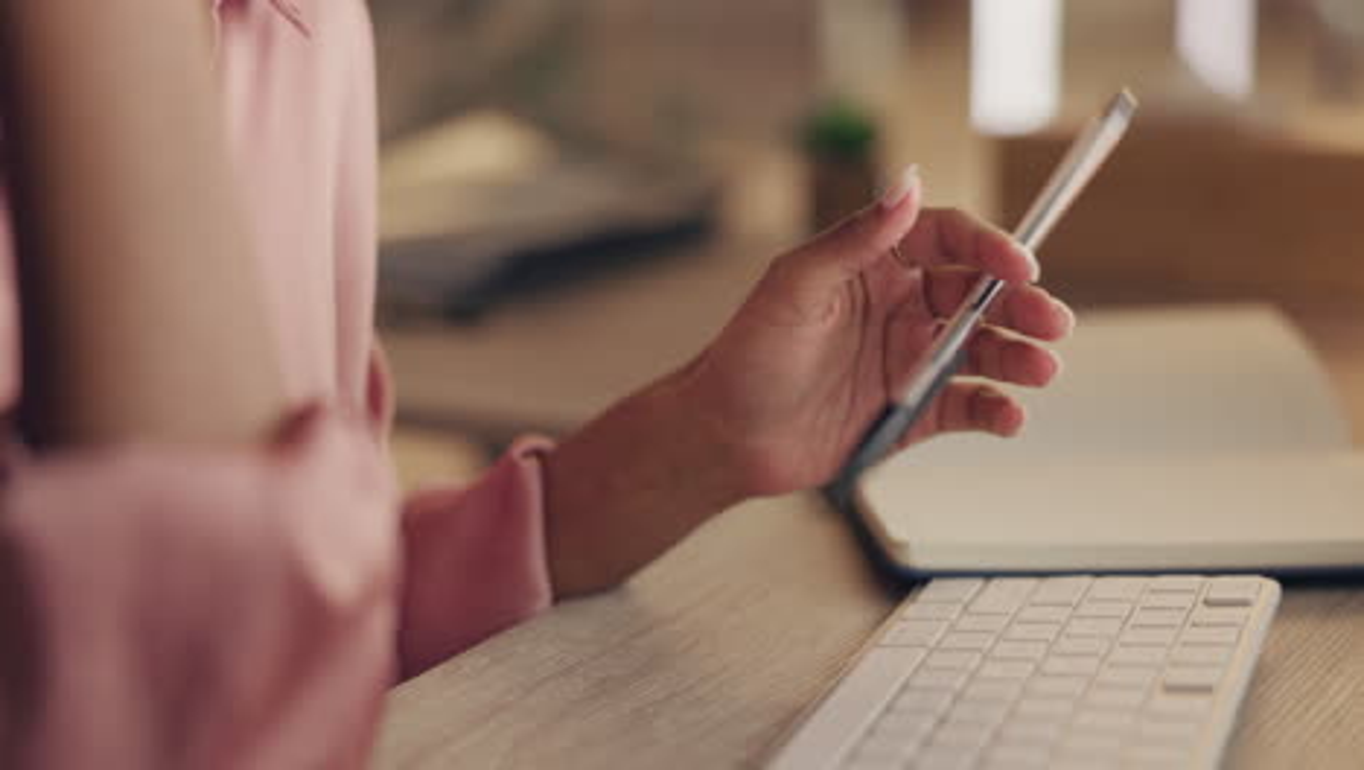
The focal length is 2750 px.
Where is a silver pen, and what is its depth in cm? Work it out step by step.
Pixel: (992, 287)
Opposite edges: (849, 482), (1132, 94)
Size in the image = √((1132 − 849)² + (482 − 94)²) = 480 px
Actual size ≈ 13.5 cm
Depth = focal length × actual size / size in the image = 2750 × 13.5 / 480 = 77.3 cm
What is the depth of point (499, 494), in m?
0.832
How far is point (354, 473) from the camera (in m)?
0.566
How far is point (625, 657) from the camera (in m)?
0.734
